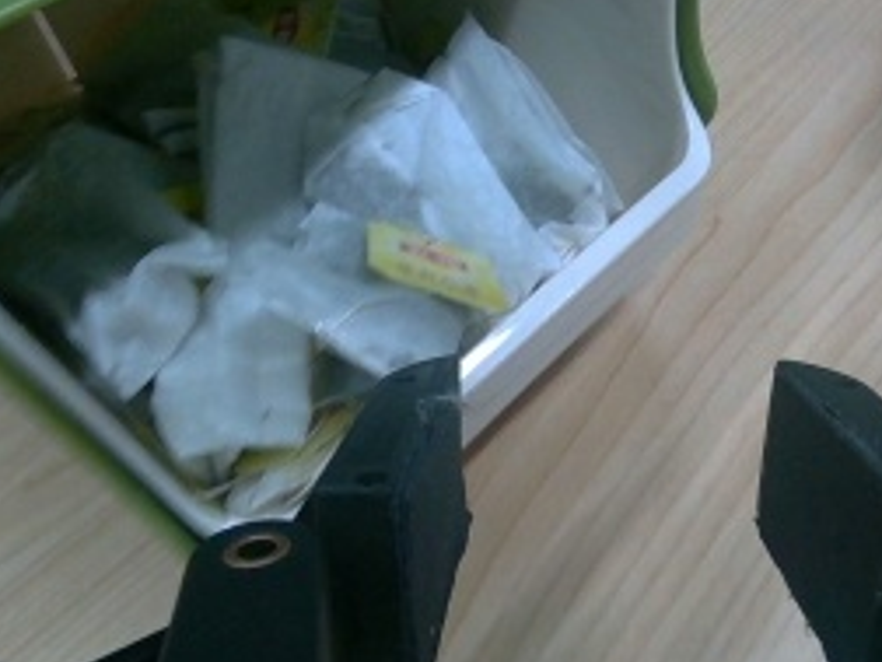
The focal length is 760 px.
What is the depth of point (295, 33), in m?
0.19
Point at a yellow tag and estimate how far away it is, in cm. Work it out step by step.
Location: (428, 264)
Edges: (370, 244), (503, 289)
Size in the image = sqrt((503 - 370)**2 + (289 - 244)**2) = 140 px
Physical size ~ 2.8 cm
Depth = focal length * physical size / size in the image = 760 * 2.8 / 140 = 15.2 cm
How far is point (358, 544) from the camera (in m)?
0.07
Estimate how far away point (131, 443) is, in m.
0.11
